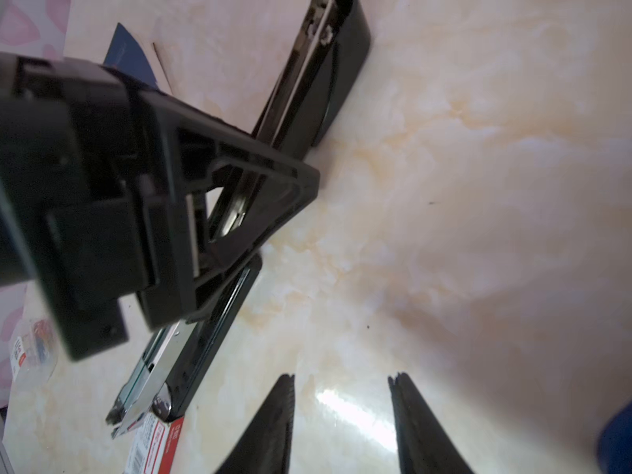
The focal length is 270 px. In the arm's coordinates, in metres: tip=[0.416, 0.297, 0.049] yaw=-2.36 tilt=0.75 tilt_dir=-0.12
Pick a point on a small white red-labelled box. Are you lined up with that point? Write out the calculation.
Small white red-labelled box: pixel (155, 438)
Going straight down, the gripper lands at: (379, 356)
Offset right in the image: about -0.173 m
Offset up in the image: about -0.078 m
Image right, in the arm's axes = (cos(yaw), sin(yaw)) = (cos(-2.36), sin(-2.36)) = (-0.710, -0.704)
Image up, in the arm's axes = (-sin(yaw), cos(yaw)) = (0.704, -0.710)
Move = offset right * image right + offset up * image up = -0.173 * (-0.710, -0.704) + (-0.078) * (0.704, -0.710) = (0.068, 0.177) m
New position = tip + move = (0.416, 0.297) + (0.068, 0.177) = (0.484, 0.474) m
Length of the move = sqrt(0.068^2 + 0.177^2) = 0.190 m
Lined up (within 0.02 m)? 0.190 >= 0.02, so no
